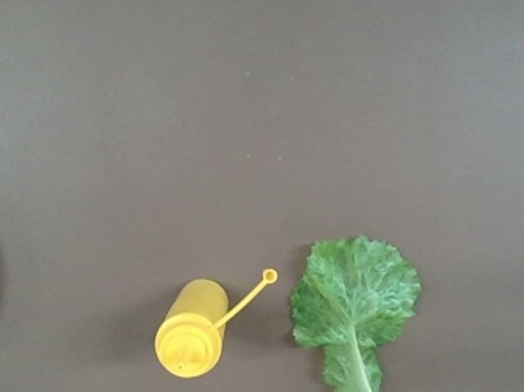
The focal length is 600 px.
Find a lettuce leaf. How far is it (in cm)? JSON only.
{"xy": [355, 293], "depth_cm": 54.7}
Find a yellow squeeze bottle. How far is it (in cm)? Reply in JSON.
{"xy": [190, 335], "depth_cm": 41.7}
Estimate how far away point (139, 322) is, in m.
0.571
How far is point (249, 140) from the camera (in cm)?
54.8
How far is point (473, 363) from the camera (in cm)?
57.2
